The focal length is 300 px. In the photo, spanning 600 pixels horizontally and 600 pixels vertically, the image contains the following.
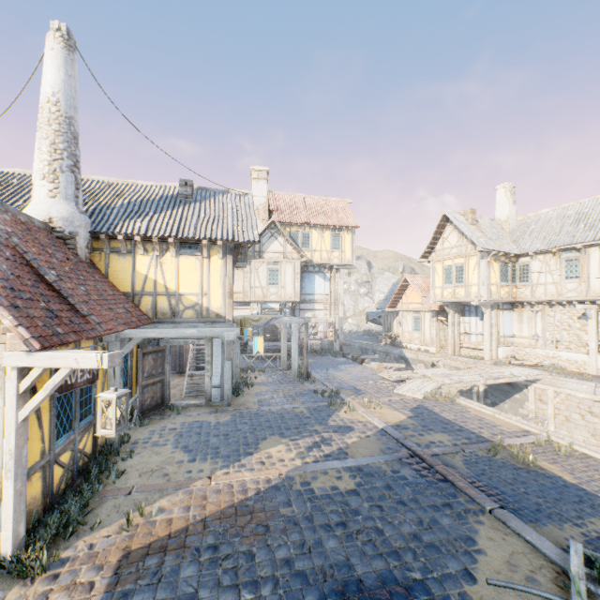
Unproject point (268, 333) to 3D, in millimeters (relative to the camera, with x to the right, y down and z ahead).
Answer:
(-2305, 2442, 22016)

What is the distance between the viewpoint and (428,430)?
8586 millimetres

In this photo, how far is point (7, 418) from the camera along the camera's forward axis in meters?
4.00

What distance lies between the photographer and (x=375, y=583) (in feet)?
12.5

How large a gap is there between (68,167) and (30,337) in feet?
25.0

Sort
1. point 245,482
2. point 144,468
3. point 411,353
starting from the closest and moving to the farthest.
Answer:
point 245,482 → point 144,468 → point 411,353

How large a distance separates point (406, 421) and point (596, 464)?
4.24 m

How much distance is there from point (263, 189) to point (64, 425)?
21871mm

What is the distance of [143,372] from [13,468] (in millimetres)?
5557

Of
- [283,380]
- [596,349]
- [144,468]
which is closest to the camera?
[144,468]

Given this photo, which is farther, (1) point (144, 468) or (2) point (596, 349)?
(2) point (596, 349)

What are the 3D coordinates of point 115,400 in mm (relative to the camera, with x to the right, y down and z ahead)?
(-2427, 1328, 3953)

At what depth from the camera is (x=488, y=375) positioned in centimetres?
1464

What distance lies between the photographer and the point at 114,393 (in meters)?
4.02

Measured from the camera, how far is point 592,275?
16047mm

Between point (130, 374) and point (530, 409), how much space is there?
1881cm

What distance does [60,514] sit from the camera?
487 cm

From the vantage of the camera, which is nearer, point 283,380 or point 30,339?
point 30,339

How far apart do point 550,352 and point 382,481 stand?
1799 centimetres

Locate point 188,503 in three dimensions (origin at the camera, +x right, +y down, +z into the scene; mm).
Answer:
(-1980, 3635, 5348)

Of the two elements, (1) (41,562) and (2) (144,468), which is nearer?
(1) (41,562)

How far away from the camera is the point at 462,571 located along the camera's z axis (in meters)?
4.00

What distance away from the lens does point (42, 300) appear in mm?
5164
